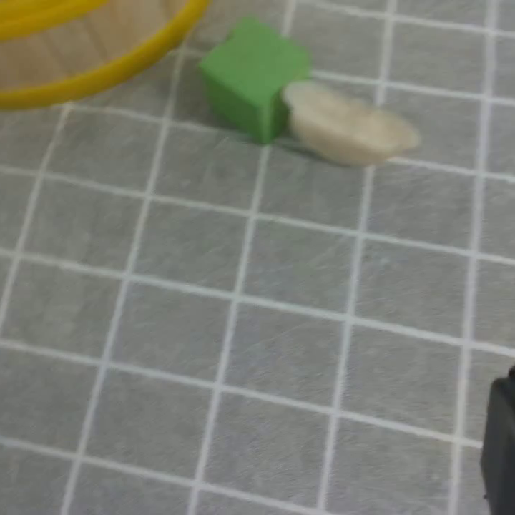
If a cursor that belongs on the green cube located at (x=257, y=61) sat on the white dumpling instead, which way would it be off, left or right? right
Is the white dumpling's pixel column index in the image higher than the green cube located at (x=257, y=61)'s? yes
